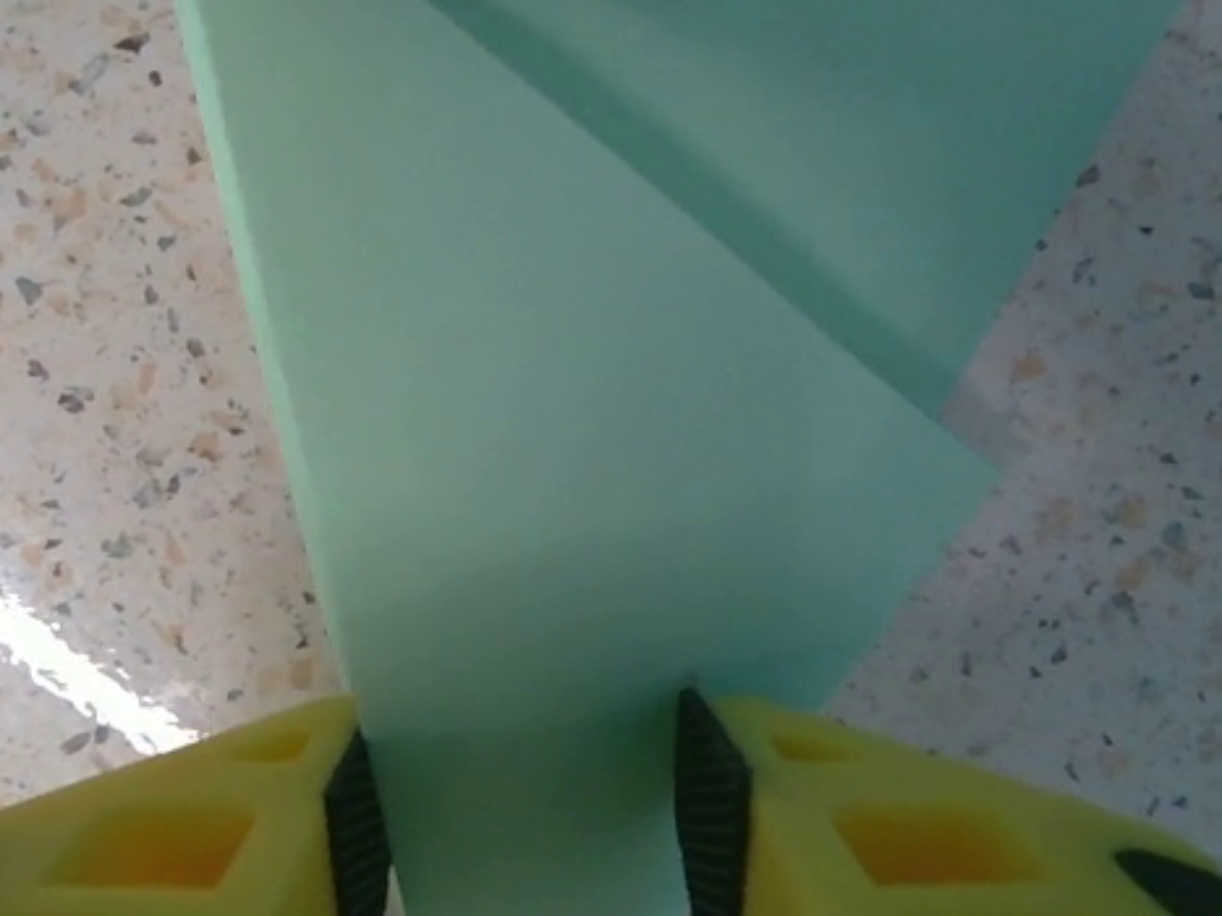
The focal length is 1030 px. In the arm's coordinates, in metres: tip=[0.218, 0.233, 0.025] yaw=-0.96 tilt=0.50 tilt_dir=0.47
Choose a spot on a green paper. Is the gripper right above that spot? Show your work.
Green paper: at (597, 480)
Where the gripper would land: (529, 713)
Gap right in the picture ≈ 0.007 m
Gap up in the picture ≈ 0.024 m
Picture right, in the arm's axes = (cos(yaw), sin(yaw)) = (cos(-0.96), sin(-0.96)) = (0.574, -0.819)
Picture up, in the arm's axes = (-sin(yaw), cos(yaw)) = (0.819, 0.574)
Move = gap right × picture right + gap up × picture up = 0.007 × (0.574, -0.819) + 0.024 × (0.819, 0.574) = (0.024, 0.008) m
Target = tip + move = (0.218, 0.233) + (0.024, 0.008) = (0.242, 0.241) m
Length of the move = √(0.024² + 0.008²) = 0.025 m
Lined up (within 0.02 m)? 0.025 ≥ 0.02, so no
